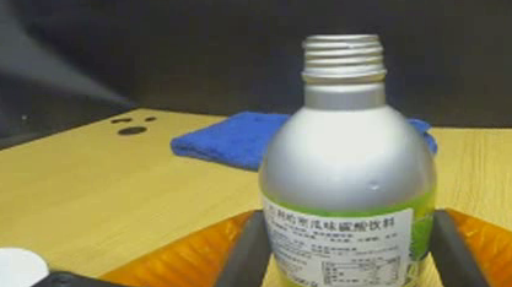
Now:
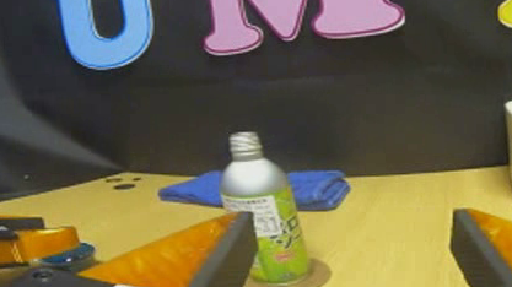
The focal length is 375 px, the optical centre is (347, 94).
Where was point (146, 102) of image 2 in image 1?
[165, 17]
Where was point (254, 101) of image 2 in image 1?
[315, 14]
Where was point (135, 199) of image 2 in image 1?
[141, 151]
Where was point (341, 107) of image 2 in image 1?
[444, 30]
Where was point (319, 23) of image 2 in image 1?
out of view
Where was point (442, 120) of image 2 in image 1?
out of view
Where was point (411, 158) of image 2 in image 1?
out of view
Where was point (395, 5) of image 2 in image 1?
out of view
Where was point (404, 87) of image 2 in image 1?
out of view
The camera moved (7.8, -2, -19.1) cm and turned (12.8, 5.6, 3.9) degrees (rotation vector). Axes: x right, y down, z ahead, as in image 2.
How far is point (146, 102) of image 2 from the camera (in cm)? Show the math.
In image 1: (165, 17)
Lens distortion: too large to triangulate
Depth ≈ 69.8 cm
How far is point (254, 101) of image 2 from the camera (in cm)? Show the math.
In image 1: (315, 14)
Lens distortion: too large to triangulate
Depth ≈ 65.4 cm
